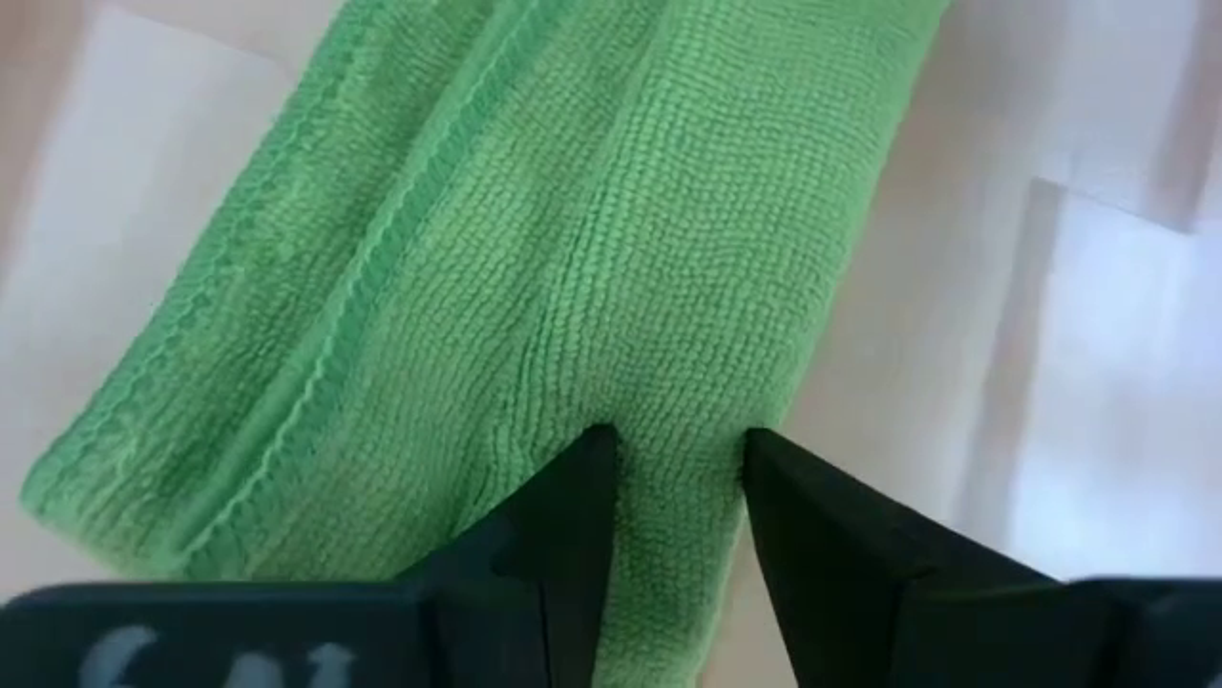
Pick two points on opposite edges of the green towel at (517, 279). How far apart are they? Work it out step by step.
Actual span ≈ 10.4 cm
Opposite edges: (241, 177), (794, 382)
Span in pixels = √((794 - 241)² + (382 - 177)²) = 590 px
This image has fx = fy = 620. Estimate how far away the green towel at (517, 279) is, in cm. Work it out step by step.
Depth = focal length × actual span / span in pixels = 620 × 10.4 / 590 = 10.9 cm
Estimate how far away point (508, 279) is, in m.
0.108
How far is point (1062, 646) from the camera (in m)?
0.039
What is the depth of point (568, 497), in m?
0.078
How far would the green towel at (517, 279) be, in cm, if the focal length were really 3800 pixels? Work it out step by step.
Depth = focal length × actual span / span in pixels = 3800 × 10.4 / 590 = 67.0 cm
